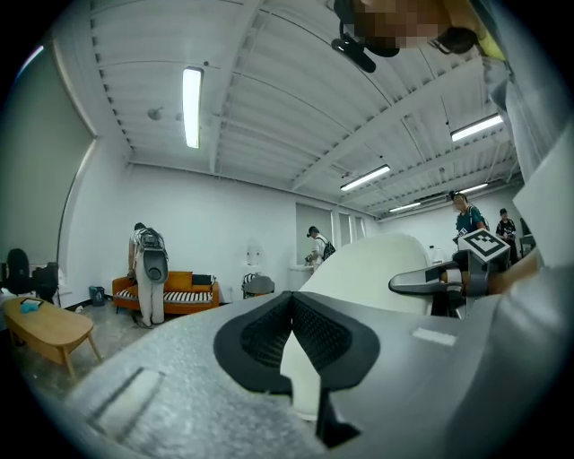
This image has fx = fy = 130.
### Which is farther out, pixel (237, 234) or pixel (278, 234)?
pixel (278, 234)

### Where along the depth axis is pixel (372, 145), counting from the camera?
2.05m

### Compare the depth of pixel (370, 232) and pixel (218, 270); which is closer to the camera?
pixel (218, 270)

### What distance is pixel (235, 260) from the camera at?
2.66m

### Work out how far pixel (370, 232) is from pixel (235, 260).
5.46m

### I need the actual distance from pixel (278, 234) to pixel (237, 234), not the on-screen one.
0.98m

